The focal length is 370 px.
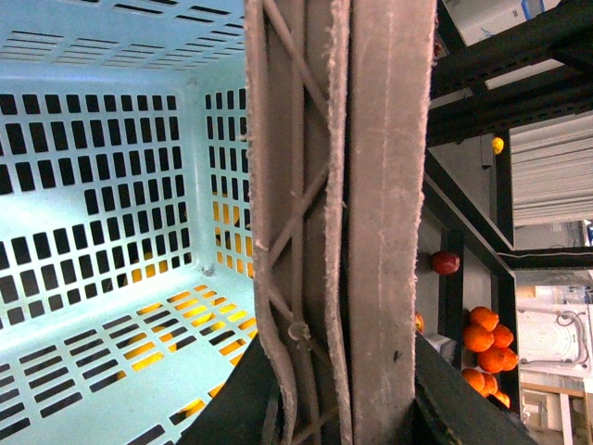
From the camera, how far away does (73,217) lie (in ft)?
0.967

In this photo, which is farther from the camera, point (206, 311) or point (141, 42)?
point (206, 311)

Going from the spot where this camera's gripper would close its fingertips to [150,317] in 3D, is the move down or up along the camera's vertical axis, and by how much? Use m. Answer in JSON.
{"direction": "down", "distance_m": 0.058}

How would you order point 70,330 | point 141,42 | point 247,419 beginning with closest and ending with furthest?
point 247,419 → point 141,42 → point 70,330

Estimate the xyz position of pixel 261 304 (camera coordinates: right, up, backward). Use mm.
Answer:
(-7, -15, -72)

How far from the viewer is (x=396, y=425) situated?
0.222ft

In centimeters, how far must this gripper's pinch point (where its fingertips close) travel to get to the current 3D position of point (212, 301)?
25.9

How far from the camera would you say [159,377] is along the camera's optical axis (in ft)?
0.866

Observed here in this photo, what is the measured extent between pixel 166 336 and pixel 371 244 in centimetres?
27.7

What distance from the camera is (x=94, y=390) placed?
0.827 ft

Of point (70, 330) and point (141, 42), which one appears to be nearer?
point (141, 42)

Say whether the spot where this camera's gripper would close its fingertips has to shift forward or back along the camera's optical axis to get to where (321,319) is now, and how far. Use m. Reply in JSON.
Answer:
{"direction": "back", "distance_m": 0.030}

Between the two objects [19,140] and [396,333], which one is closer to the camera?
[396,333]

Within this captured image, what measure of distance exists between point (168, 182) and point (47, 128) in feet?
0.338

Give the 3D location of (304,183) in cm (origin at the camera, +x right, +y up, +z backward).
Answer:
(0.2, 0.8, -7.1)

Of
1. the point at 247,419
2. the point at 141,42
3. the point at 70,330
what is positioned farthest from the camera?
the point at 70,330

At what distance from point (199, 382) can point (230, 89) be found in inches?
8.74

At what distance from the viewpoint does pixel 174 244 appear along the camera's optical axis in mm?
359

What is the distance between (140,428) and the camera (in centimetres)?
22.7

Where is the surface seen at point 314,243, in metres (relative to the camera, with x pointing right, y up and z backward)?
(0.004, -0.003, -0.072)

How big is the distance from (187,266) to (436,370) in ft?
1.073

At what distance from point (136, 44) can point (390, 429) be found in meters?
0.242

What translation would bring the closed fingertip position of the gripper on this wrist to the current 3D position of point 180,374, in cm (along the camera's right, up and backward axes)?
(-9.3, -8.5, -16.5)

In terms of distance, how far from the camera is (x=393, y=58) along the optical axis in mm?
64

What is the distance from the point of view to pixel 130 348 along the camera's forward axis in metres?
0.289

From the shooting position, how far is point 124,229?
0.324 metres

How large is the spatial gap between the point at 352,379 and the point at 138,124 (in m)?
0.306
